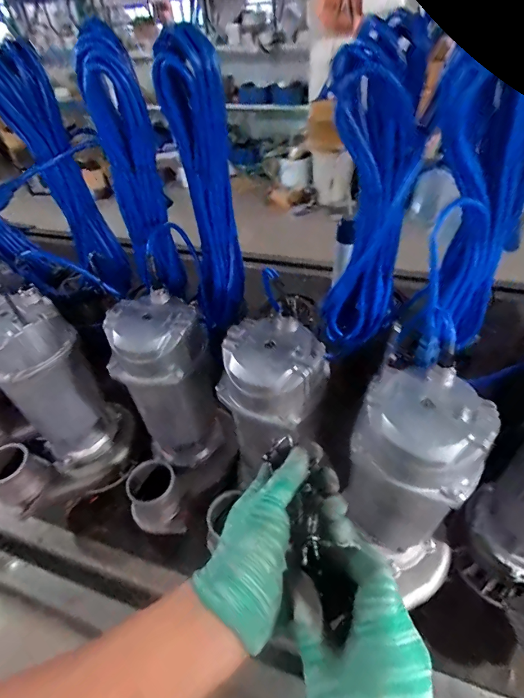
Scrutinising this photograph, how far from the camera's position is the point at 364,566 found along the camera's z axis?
10.40 inches

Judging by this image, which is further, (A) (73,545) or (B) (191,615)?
(A) (73,545)

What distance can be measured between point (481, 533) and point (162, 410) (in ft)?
1.734

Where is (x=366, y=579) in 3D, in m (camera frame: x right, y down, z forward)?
(0.072, 0.157, 0.258)

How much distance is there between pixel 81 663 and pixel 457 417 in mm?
370

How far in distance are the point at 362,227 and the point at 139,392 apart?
0.376 metres

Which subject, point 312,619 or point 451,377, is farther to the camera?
point 451,377

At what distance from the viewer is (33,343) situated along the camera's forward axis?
55.8 centimetres

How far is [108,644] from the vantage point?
28.2 cm

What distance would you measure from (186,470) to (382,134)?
58.0cm

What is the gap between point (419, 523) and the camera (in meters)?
0.468

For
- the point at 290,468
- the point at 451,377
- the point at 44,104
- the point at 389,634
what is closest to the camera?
the point at 389,634

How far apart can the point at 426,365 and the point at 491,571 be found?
1.300ft

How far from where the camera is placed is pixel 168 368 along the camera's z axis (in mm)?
506

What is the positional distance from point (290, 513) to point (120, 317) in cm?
34.6

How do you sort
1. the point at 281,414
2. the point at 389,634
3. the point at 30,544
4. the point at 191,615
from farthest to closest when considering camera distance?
1. the point at 30,544
2. the point at 281,414
3. the point at 191,615
4. the point at 389,634

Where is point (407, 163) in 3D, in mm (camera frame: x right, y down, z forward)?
(147, -188, 383)

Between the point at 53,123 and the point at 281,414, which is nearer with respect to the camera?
the point at 281,414

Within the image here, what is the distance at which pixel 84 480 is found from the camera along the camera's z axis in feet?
2.203

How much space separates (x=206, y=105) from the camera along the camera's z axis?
0.412m

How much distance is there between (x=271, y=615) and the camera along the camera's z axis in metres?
0.275

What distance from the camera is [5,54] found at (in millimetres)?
429

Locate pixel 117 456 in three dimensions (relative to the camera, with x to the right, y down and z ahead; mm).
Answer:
(-272, 201, 709)
